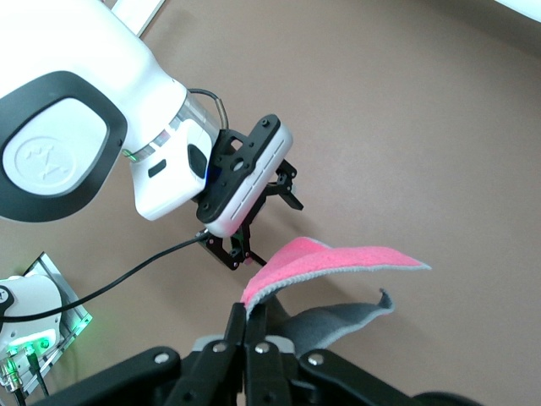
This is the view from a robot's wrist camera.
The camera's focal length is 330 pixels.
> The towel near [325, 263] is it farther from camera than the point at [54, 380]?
no
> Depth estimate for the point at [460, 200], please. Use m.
Roughly 0.517 metres.
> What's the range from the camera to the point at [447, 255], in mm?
That's 509 millimetres.
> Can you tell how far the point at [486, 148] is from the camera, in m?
Around 0.519 metres.
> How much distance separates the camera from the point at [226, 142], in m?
0.315 metres.
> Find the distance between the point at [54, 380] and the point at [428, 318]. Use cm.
About 72.6 centimetres.
